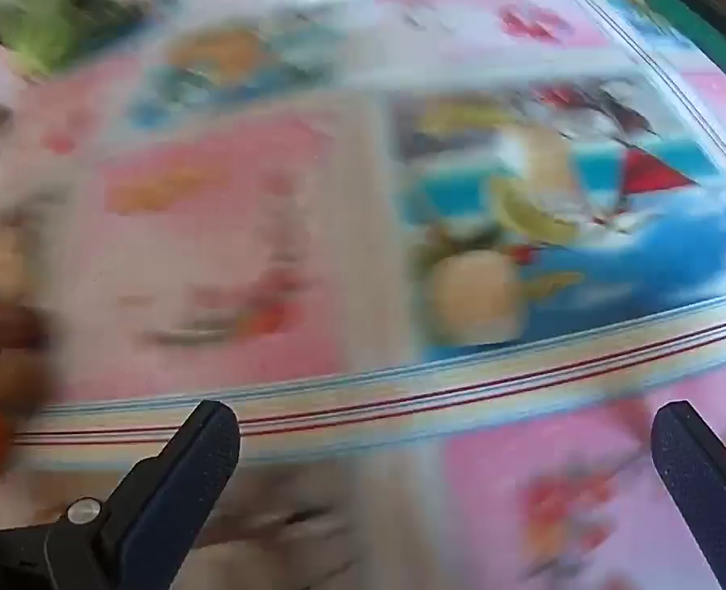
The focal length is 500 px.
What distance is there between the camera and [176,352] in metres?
0.152

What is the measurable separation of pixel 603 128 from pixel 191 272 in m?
0.165

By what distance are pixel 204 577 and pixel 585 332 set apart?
0.122 m

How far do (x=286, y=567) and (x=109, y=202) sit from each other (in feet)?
0.579

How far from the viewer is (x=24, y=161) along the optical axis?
26.6cm

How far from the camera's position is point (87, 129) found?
10.29 inches

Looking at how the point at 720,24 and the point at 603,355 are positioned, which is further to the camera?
the point at 720,24

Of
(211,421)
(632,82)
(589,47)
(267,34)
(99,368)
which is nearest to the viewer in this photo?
(211,421)

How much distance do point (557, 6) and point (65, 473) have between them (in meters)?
0.326

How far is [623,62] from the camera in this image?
7.62 inches

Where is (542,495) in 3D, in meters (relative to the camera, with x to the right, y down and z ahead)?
(0.040, 0.048, 0.104)

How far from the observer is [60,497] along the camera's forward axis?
0.130m

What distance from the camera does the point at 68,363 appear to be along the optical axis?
0.159 m

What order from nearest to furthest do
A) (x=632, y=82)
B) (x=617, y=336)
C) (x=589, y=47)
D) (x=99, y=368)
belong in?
(x=617, y=336), (x=99, y=368), (x=632, y=82), (x=589, y=47)

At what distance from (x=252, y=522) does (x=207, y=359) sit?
53 mm

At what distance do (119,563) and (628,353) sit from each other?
0.126m

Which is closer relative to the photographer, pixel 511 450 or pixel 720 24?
pixel 511 450

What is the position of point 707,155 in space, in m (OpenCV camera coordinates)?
(0.130, -0.053, 0.150)

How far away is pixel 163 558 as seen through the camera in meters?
0.074

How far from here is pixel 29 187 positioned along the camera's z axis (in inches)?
9.49

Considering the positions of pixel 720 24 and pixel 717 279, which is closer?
pixel 717 279

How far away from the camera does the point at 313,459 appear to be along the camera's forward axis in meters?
0.123

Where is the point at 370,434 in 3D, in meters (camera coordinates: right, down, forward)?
(0.001, 0.036, 0.124)
